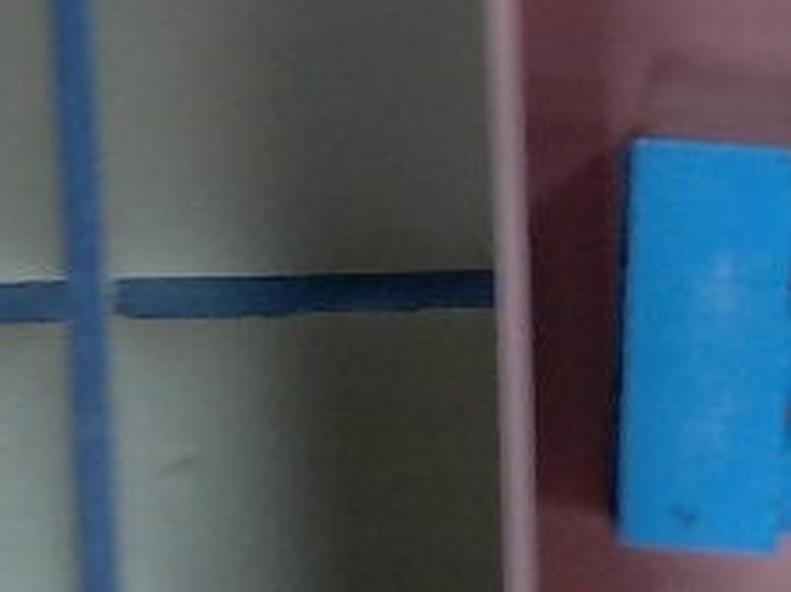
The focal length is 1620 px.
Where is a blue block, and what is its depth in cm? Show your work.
Pixel: (726, 345)
Endpoints: (737, 552), (750, 150)
Span in the image = √((750 - 737)² + (552 - 150)²) = 402 px
Physical span ≈ 9.3 cm
Depth = focal length · physical span / span in the image = 1620 · 9.3 / 402 = 37.5 cm
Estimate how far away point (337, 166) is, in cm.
40.9
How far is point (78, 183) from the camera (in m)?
0.41
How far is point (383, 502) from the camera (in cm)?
40.7
